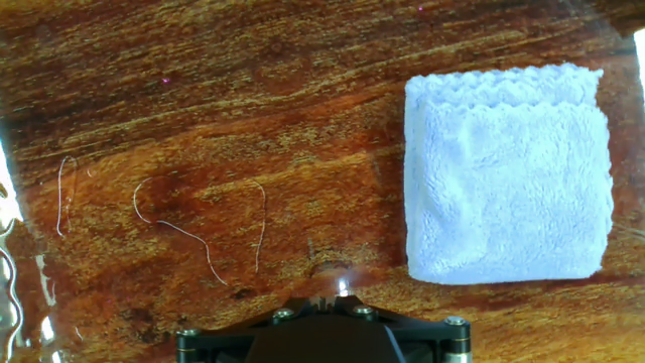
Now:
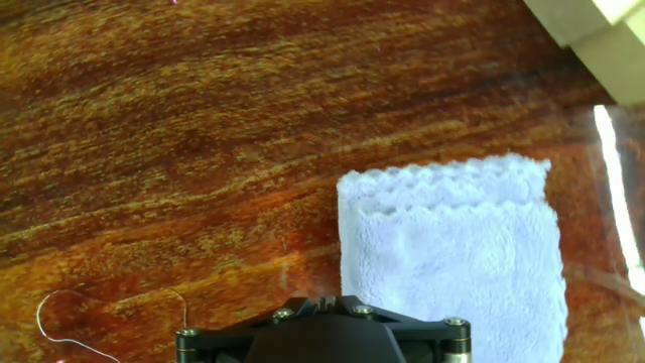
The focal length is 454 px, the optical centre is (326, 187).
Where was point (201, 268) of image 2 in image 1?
[279, 162]
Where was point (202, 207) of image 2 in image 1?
[281, 107]
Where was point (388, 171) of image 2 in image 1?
[453, 75]
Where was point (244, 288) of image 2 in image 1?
[316, 182]
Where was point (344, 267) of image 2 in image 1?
[407, 164]
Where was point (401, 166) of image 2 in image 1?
[465, 72]
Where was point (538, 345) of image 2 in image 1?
[584, 234]
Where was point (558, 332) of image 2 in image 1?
[604, 224]
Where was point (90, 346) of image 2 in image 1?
[179, 227]
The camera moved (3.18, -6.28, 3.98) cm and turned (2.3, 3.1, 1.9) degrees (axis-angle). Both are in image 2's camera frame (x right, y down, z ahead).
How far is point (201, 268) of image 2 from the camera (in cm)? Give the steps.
In image 1: (279, 162)
Lens distortion: small
Without the rotation = (279, 162) rotated by (-2.3, -3.1, -1.9) degrees = (254, 182)
Parallax in y = 182 - 268 = -86 px
Pixels from centre = 182 - 187 = -5 px
Depth = (focal length · move down - pixels from centre · move ahead) / parallax = (454 · (-6.28) - (-5) · 3.98) / (-86) = (-2851.12 - (-19.9)) / (-86) = -2831.22 / (-86) = 32.9 cm
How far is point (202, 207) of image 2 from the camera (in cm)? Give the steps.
In image 1: (281, 107)
Lens distortion: small
Without the rotation = (281, 107) rotated by (-2.3, -3.1, -1.9) degrees = (254, 127)
Parallax in y = 127 - 207 = -80 px
Pixels from centre = 127 - 187 = -60 px
Depth = (focal length · move down - pixels from centre · move ahead) / parallax = (454 · (-6.28) - (-60) · 3.98) / (-80) = (-2851.12 - (-238.8)) / (-80) = -2612.32 / (-80) = 32.7 cm
